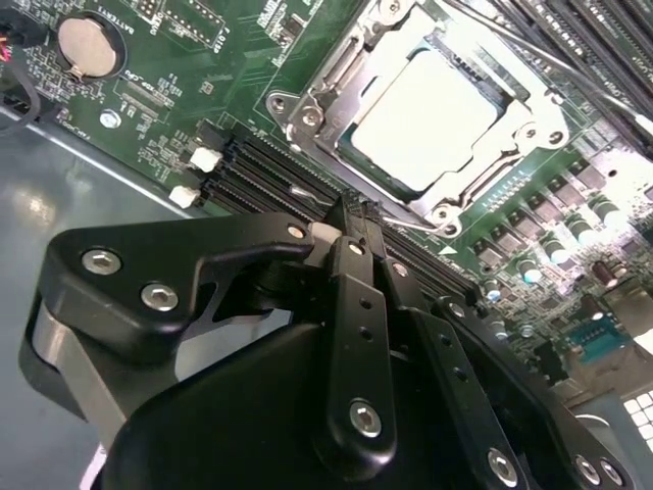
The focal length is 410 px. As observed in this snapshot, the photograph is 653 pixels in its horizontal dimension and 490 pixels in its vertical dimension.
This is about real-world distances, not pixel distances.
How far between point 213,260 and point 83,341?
29 mm

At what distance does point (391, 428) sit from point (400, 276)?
63 mm

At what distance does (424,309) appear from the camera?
110 mm

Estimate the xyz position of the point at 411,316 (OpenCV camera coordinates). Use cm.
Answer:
(2.1, 1.8, 9.9)

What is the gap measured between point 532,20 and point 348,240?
96mm

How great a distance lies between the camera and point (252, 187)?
0.570 feet

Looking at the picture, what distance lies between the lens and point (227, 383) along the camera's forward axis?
6.5 centimetres

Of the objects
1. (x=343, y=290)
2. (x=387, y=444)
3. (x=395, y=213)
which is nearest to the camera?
(x=387, y=444)

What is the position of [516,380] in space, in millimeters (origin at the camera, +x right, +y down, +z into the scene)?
(46, 33, 96)

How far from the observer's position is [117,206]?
0.553ft

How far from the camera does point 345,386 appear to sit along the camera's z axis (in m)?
0.067

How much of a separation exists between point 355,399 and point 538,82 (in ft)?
0.445

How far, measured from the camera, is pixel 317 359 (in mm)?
78

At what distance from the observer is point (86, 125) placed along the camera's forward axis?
0.543 feet

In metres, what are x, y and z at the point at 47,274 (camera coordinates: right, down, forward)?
(-0.046, 0.005, 0.067)

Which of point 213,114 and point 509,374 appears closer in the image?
point 509,374

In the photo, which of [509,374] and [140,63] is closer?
[509,374]

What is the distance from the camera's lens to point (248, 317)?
106 millimetres

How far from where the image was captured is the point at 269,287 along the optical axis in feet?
0.354

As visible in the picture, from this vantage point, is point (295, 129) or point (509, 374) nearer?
point (509, 374)

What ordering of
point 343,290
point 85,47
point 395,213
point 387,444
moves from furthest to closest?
point 395,213 → point 85,47 → point 343,290 → point 387,444

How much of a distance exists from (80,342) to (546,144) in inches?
6.56
